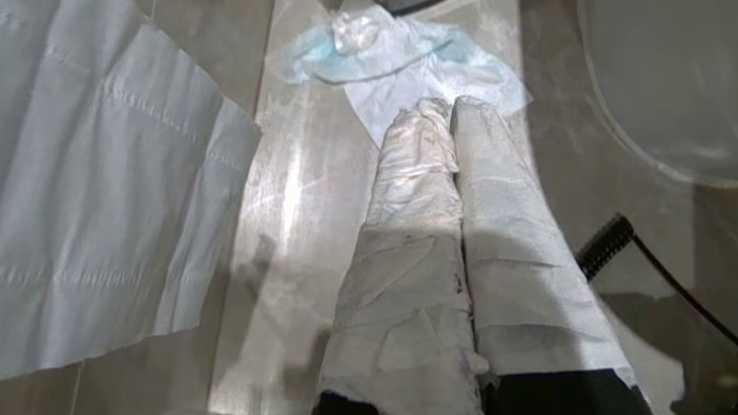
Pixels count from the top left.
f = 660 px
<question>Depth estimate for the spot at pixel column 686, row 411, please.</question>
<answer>It's 64.3 cm away.</answer>
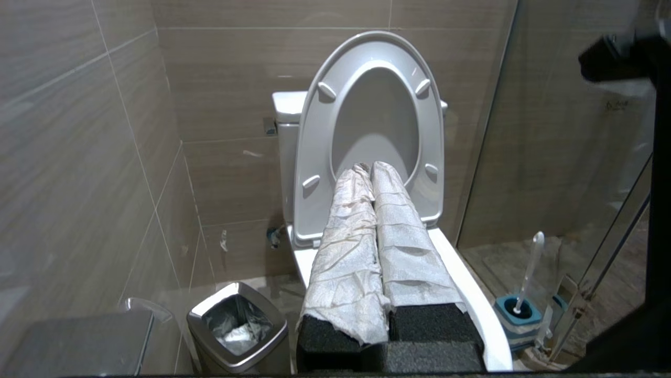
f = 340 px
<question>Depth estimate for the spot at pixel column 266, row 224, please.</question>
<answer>It's 120.5 cm away.</answer>
